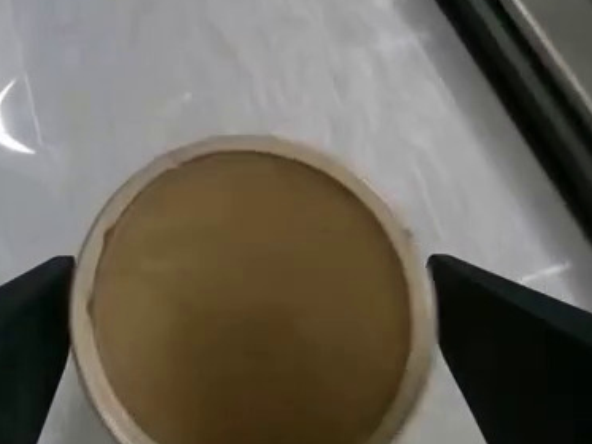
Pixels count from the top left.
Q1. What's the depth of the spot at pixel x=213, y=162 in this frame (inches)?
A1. About 3.7 in.

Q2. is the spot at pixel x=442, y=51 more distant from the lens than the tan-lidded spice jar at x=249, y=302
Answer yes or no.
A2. yes

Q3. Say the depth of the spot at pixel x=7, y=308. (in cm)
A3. Roughly 7.3 cm from the viewpoint.

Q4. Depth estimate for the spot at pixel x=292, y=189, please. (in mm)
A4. It's roughly 97 mm from the lens.

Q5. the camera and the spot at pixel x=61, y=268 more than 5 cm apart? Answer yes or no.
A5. yes

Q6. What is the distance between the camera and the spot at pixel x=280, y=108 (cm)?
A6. 22.4 cm.

